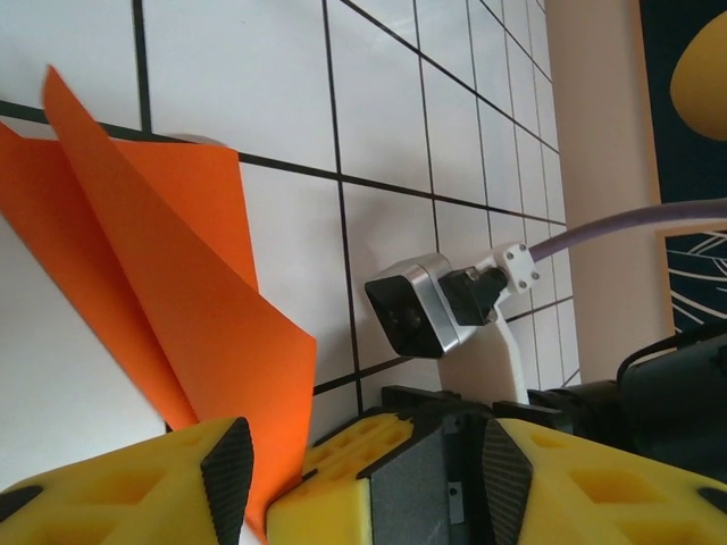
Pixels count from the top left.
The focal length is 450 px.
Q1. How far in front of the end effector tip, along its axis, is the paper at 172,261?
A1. 0.050 meters along the approach axis.

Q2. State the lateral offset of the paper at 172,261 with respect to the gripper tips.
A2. 0.057 meters left or so.

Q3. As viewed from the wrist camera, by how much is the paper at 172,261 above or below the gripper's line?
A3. Estimate: 0.018 meters up.

